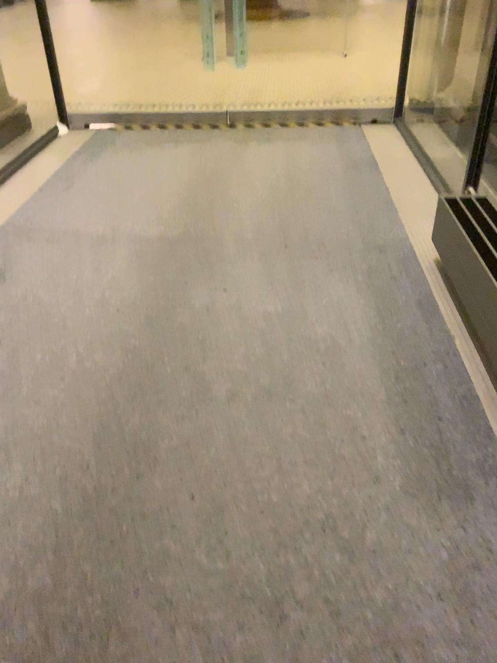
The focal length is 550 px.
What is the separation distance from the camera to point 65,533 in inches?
54.6

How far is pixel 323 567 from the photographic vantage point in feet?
4.23

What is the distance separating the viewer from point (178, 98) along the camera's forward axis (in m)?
4.98

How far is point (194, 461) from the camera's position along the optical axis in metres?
1.57

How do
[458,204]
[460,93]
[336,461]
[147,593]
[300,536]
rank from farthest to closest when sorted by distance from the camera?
[460,93]
[458,204]
[336,461]
[300,536]
[147,593]

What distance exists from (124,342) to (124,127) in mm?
3191

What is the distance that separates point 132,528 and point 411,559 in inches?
27.1

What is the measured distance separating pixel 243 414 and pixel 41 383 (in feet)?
2.37

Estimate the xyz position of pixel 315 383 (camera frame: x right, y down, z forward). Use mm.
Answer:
(229, 197, 1833)

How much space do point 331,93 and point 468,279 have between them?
3.54m

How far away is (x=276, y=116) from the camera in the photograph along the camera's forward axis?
4648 millimetres

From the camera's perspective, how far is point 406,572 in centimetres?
126

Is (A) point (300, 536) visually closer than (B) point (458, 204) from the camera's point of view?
Yes

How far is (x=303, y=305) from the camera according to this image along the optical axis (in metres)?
2.24

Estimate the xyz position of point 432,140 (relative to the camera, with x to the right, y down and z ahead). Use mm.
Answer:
(1343, -1340, 3982)

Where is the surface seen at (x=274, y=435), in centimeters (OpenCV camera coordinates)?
(8, 33, 165)

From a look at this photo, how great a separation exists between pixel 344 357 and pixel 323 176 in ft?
6.32

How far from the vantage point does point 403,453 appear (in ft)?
5.14

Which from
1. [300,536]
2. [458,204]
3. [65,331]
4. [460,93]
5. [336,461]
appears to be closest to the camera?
[300,536]

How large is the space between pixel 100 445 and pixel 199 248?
132 cm

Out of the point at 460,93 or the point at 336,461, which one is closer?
the point at 336,461

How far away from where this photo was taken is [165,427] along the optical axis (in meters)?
1.69

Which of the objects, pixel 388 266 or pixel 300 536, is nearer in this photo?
pixel 300 536
